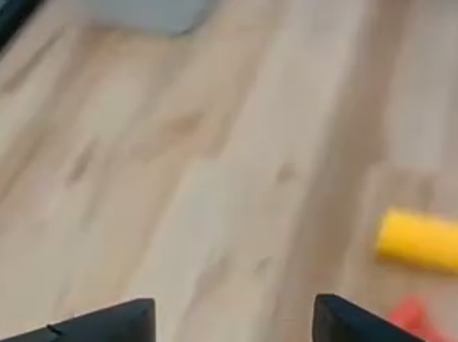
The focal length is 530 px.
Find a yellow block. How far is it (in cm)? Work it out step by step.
Pixel: (432, 242)
Endpoints: (427, 266), (439, 217)
Span in pixels = sqrt((439 - 427)^2 + (266 - 217)^2) = 50 px
True span: about 3.1 cm
Depth = focal length * true span / span in pixels = 530 * 3.1 / 50 = 32.9 cm
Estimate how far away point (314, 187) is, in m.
0.384
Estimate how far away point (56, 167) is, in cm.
42.5
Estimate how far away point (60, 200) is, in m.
0.407
